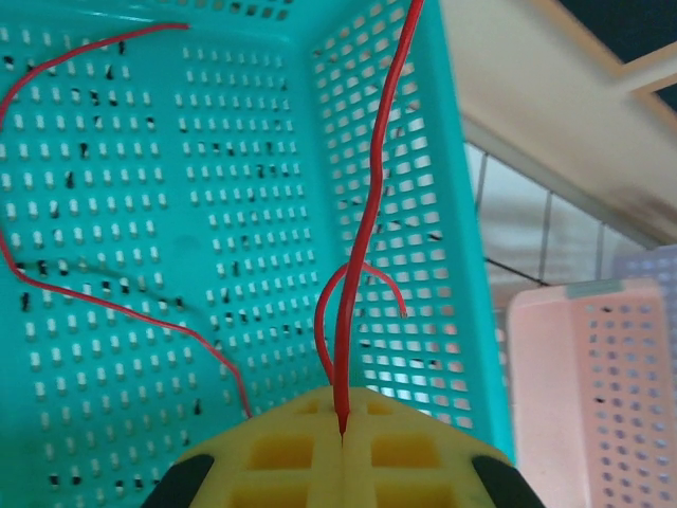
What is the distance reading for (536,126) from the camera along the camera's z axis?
39.8 centimetres

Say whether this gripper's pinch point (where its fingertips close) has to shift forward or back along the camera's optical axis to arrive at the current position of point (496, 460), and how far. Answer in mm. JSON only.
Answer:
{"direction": "back", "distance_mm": 31}

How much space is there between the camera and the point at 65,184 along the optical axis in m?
0.219

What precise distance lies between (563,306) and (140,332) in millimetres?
392

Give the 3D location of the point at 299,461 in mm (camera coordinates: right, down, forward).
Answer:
(-6, 36, 73)

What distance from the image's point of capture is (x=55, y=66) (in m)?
0.221

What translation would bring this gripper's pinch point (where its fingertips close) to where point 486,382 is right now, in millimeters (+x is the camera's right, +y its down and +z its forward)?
(78, 33, 127)

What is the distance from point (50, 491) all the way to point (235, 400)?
98 mm

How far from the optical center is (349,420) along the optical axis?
0.075m

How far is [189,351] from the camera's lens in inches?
9.56

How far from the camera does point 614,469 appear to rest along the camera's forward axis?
1.313 feet

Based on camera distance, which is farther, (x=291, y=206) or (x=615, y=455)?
(x=615, y=455)

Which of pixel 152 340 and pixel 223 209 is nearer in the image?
pixel 152 340

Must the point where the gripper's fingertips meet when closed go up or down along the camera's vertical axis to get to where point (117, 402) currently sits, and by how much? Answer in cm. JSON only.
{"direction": "down", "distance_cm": 4.4}

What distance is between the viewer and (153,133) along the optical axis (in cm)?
24.4

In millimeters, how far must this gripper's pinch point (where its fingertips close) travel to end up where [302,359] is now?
188

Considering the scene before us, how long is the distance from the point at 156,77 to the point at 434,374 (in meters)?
0.241

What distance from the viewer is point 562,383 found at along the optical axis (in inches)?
16.27

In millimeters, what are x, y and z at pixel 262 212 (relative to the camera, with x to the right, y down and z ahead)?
(-48, -29, 273)

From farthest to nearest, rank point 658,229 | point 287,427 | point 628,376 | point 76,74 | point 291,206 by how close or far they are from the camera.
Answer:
point 658,229 → point 628,376 → point 291,206 → point 76,74 → point 287,427

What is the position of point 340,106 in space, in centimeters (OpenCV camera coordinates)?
(0.2, -10.1, 28.0)

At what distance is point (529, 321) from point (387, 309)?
20.0cm

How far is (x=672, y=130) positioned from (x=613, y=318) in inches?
6.92

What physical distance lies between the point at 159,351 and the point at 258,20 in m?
0.217

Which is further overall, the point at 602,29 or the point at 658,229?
the point at 658,229

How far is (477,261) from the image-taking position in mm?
223

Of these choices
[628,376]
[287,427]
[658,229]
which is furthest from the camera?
[658,229]
